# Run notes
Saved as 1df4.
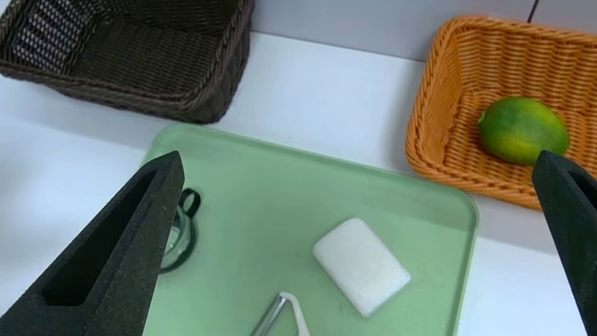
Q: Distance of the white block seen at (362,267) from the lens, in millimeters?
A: 441
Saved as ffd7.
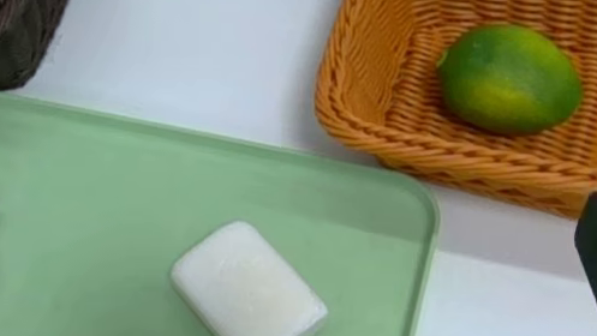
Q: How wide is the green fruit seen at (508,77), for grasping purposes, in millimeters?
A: 81
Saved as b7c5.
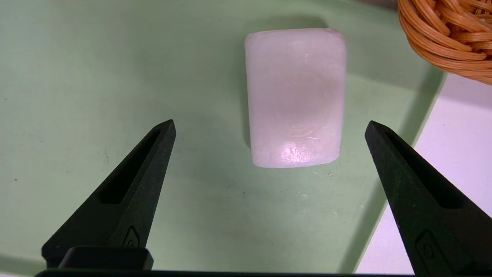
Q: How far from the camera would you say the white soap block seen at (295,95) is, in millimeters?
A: 151
